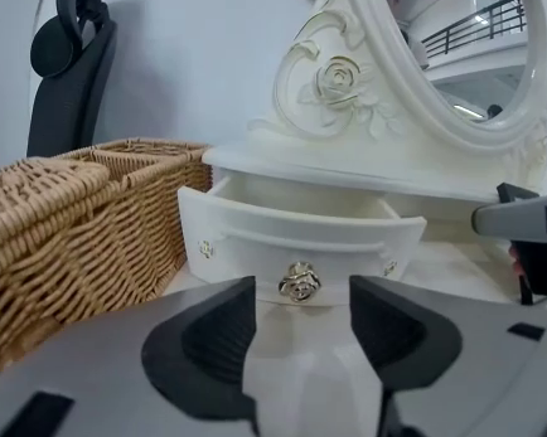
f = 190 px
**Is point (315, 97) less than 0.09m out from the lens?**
No.

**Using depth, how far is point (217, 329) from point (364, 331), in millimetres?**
Approximately 66mm.

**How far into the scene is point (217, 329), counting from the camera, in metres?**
Approximately 0.072m.

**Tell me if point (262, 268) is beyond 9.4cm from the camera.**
Yes.

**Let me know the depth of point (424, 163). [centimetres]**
Approximately 24.0cm.

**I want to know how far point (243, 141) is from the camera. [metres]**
Approximately 0.276m.

